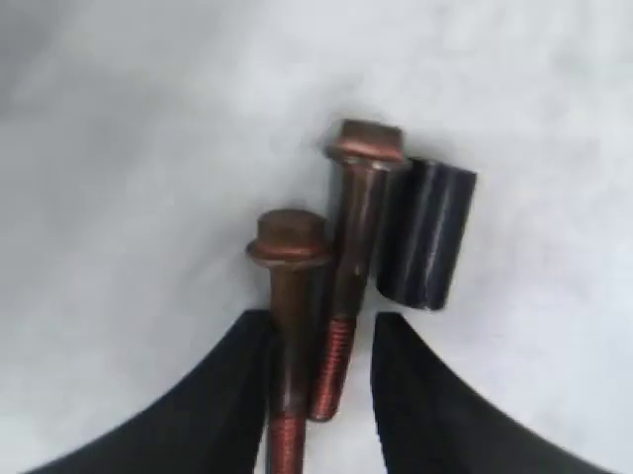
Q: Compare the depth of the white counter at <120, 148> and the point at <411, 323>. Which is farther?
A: point at <411, 323>
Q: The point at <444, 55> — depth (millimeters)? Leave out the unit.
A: 116
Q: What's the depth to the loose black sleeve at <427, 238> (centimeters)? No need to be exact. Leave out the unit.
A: 10
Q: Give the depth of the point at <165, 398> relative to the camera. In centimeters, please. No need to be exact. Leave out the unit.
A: 8
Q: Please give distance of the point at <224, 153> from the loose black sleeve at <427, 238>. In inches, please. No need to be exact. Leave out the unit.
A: 2
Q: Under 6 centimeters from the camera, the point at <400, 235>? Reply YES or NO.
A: NO.
